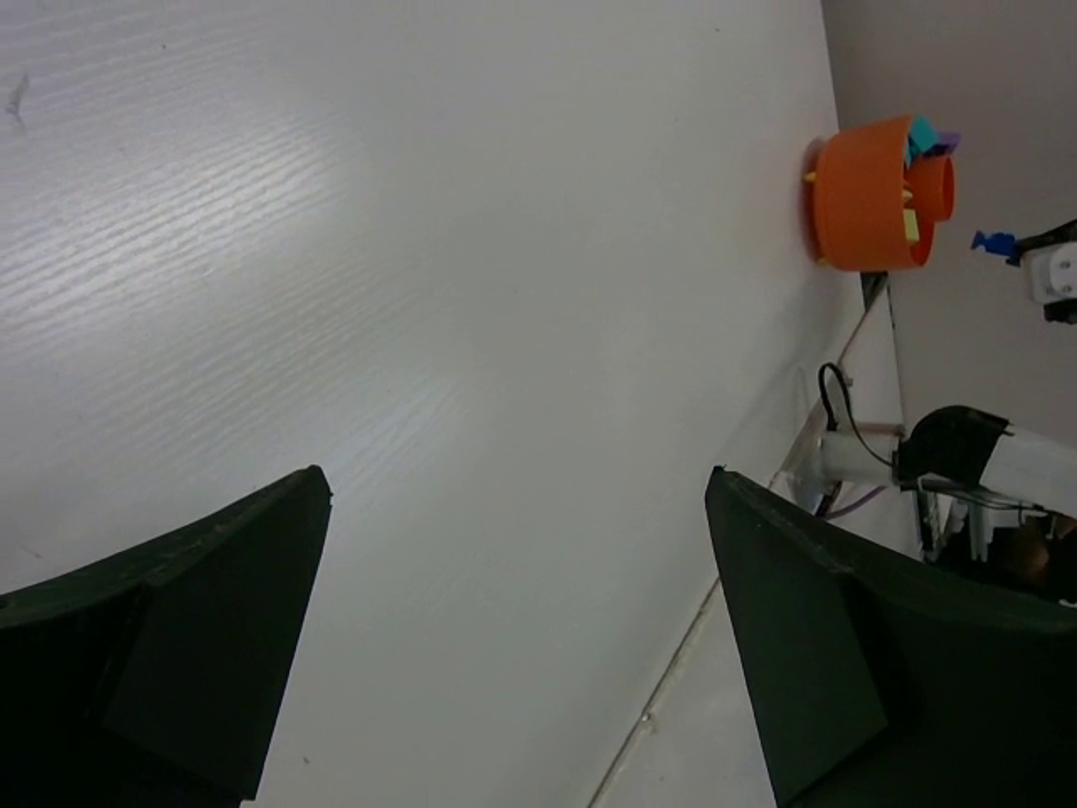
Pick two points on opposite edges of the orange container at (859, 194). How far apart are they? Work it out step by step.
Physical size ≈ 14.0 cm
Edges: (854, 129), (882, 270)
Size in pixels = √((882 − 854)² + (270 − 129)²) = 144 px
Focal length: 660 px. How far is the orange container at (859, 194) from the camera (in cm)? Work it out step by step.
Distance from the camera = focal length × physical size ÷ size in pixels = 660 × 14.0 ÷ 144 = 64.2 cm
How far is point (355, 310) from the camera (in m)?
0.284
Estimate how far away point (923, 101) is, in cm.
74.5
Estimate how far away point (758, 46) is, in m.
0.575
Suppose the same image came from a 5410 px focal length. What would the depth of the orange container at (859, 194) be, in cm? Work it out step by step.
Distance from the camera = focal length × physical size ÷ size in pixels = 5410 × 14.0 ÷ 144 = 526.0 cm
